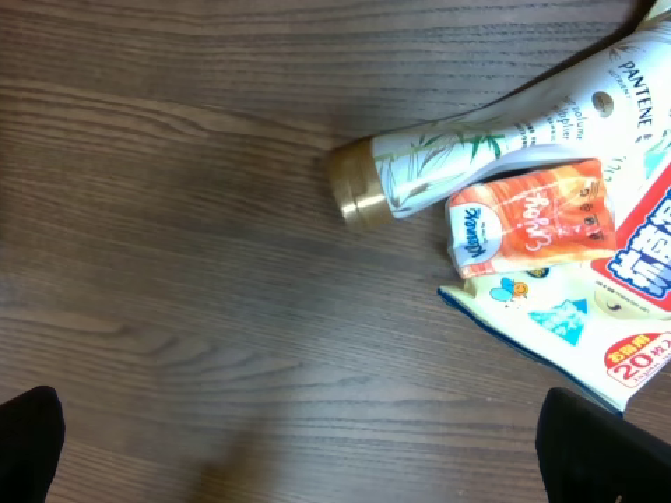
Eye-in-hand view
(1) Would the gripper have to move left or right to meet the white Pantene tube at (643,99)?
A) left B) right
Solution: B
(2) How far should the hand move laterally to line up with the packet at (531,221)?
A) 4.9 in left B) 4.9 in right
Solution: B
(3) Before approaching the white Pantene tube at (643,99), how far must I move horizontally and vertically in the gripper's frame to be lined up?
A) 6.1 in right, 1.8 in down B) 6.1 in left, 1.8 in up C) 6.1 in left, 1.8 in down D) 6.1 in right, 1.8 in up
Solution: D
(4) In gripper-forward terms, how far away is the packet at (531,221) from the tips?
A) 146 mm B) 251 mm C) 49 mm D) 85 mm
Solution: A
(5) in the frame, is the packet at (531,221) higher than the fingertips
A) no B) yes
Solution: B
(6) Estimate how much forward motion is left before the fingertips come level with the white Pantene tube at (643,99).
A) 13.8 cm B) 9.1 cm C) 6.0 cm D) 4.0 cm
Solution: A
